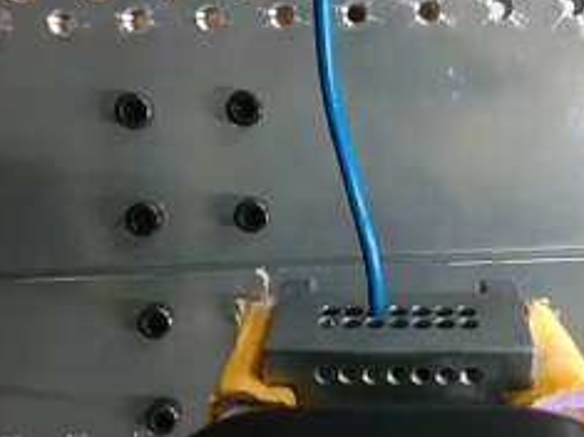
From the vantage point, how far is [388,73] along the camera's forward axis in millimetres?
208

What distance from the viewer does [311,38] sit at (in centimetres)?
20.9

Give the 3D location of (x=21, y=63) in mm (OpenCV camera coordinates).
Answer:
(-74, -43, 218)

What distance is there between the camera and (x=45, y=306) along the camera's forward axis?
0.231m

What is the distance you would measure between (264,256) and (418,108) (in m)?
0.062

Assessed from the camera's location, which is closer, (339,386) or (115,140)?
(339,386)

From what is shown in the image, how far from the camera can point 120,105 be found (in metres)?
0.215

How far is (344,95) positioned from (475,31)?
0.041m

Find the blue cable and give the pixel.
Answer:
(336,95)

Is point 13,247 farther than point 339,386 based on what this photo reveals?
Yes

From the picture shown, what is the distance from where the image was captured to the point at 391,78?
0.208 m

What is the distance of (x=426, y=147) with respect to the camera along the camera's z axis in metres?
0.211

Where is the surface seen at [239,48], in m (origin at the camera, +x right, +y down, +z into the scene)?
(-0.014, -0.047, 0.211)

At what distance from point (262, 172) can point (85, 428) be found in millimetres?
96

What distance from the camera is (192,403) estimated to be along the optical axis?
9.14 inches

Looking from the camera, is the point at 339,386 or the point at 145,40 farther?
the point at 145,40

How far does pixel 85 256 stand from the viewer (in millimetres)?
227

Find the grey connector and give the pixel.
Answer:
[398, 343]

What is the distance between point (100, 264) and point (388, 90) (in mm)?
98
